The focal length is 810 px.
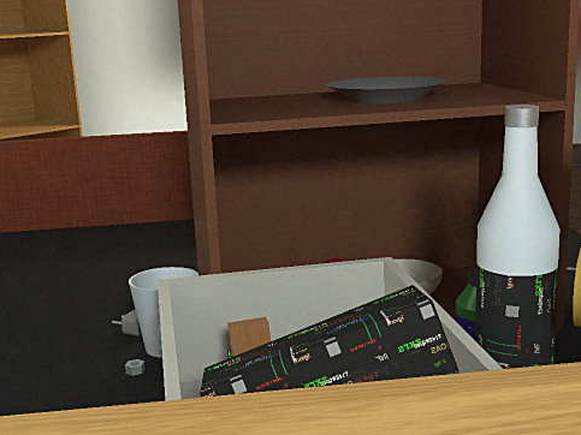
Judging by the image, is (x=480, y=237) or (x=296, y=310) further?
(x=296, y=310)

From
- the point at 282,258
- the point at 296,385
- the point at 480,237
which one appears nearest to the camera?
the point at 296,385

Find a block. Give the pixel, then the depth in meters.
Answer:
[248,334], 0.793 meters

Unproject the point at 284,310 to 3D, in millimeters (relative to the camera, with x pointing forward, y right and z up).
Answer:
(892, -7, -103)

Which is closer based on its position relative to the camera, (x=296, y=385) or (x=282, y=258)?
(x=296, y=385)

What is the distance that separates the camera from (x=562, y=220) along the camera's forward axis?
3.112 ft

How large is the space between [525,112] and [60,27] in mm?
1742

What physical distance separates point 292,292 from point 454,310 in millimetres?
258

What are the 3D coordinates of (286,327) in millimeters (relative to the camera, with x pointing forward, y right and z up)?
(897, -4, -122)

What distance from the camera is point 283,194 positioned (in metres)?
1.12

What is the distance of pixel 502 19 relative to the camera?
1050mm

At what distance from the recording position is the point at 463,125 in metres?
1.15

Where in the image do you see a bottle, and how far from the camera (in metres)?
[517, 255], 0.739 metres

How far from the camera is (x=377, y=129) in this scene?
1.12 m

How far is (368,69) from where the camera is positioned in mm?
1098

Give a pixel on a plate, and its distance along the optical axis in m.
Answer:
(385, 94), 0.931 m

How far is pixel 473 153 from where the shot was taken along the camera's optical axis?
3.799 ft

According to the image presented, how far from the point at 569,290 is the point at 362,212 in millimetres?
306

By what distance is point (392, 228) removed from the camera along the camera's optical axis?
3.815ft

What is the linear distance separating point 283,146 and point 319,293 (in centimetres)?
27.9
